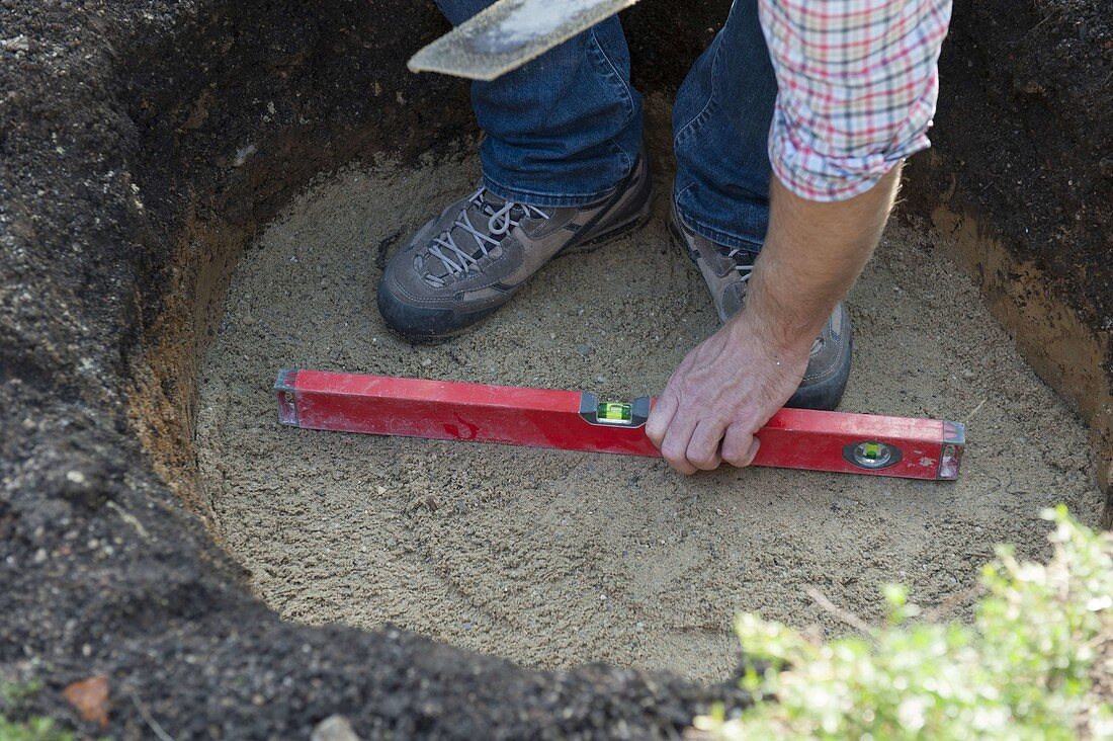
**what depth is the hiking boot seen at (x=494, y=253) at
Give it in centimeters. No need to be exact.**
132 cm

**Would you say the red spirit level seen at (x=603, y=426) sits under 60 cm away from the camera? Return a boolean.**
false

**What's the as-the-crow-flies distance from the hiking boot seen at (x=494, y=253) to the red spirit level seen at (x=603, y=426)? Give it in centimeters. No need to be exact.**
22 cm

